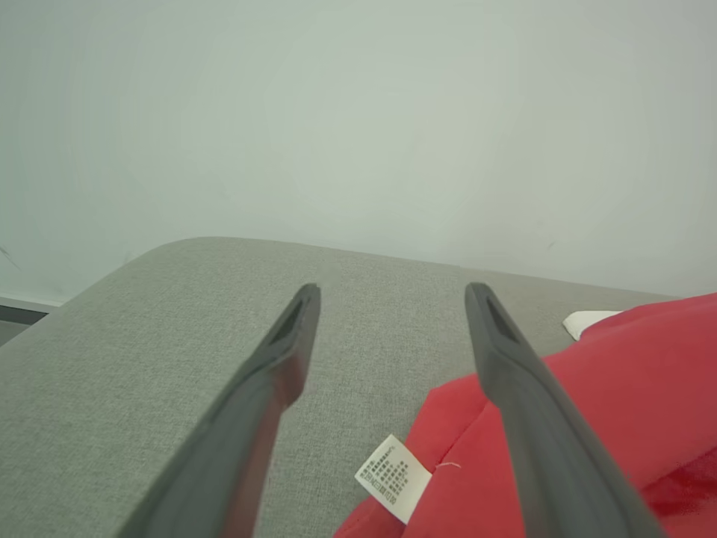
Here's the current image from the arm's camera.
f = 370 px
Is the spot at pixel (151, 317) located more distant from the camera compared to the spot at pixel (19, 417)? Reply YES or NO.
YES
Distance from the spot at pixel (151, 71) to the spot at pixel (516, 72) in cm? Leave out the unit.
55
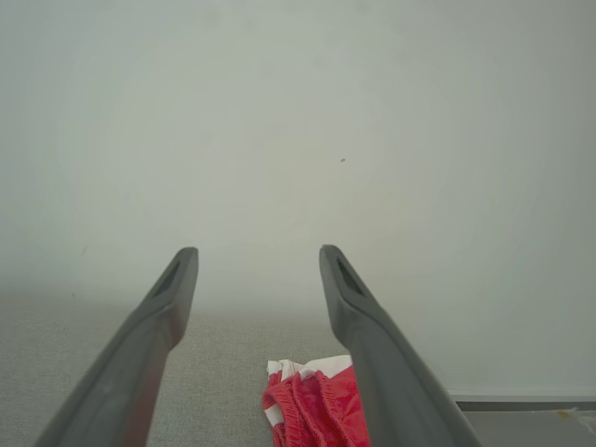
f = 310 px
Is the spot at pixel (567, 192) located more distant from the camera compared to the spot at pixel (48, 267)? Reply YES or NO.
YES
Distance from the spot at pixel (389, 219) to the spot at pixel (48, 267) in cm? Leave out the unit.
56
